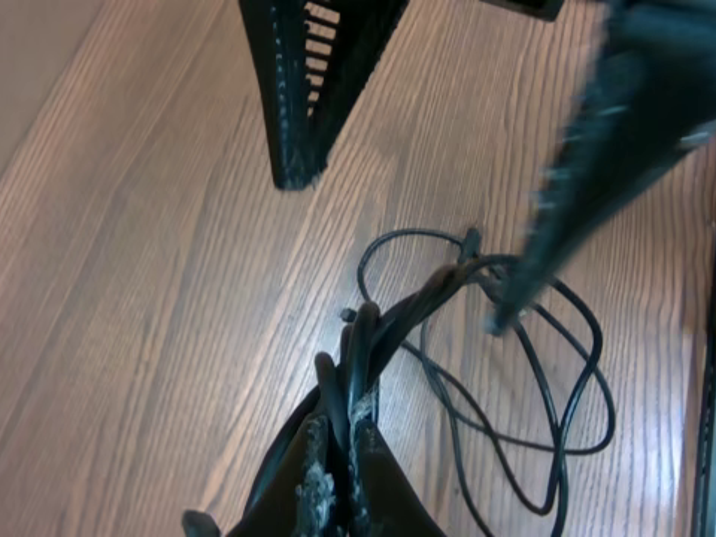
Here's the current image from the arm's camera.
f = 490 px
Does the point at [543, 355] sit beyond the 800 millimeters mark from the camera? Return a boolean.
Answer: false
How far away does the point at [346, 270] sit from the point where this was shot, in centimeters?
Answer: 46.2 centimeters
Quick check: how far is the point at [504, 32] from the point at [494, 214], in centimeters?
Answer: 22.5 centimeters
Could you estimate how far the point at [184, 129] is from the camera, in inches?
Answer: 21.5 inches
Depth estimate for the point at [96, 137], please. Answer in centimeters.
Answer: 55.7 centimeters
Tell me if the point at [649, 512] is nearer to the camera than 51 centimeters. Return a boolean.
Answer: true
